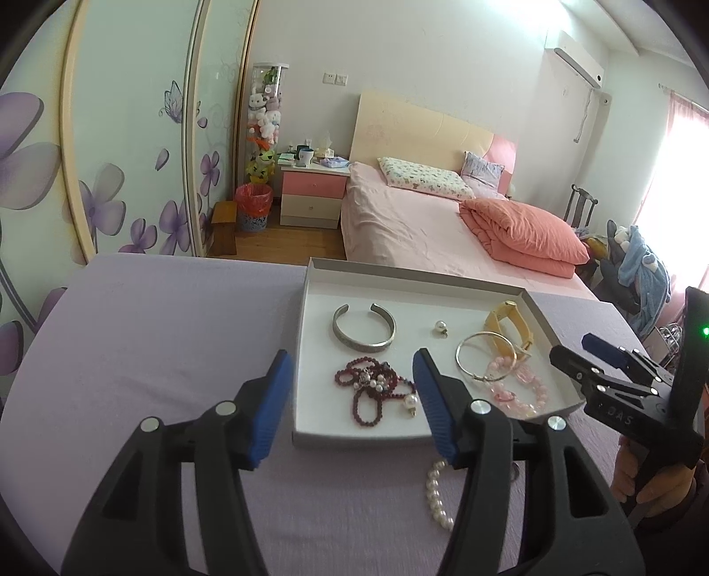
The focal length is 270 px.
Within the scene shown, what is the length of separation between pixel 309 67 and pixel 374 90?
0.516 m

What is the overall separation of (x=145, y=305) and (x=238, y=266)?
0.134 meters

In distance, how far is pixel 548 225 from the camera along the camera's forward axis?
114.5cm

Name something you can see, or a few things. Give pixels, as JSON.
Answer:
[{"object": "pearl strand", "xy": [437, 494]}]

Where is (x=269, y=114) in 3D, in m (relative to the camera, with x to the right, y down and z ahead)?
(-0.569, -1.186, 1.507)

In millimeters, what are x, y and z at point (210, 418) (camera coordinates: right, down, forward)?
(-43, 39, 68)

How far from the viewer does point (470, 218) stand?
4.743ft

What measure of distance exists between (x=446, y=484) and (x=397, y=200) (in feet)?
4.916

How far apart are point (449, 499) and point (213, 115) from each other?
70.29 inches

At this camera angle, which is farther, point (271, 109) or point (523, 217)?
point (271, 109)

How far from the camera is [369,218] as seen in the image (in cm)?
129.2

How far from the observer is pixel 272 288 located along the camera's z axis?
1.025 feet

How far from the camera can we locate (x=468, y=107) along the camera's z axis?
1.742 m

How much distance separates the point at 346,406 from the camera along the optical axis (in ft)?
0.704

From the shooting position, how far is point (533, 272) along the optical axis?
119.8cm

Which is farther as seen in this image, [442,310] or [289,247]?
[289,247]

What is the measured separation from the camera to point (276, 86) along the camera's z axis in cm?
138.8

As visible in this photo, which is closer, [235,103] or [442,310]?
[442,310]
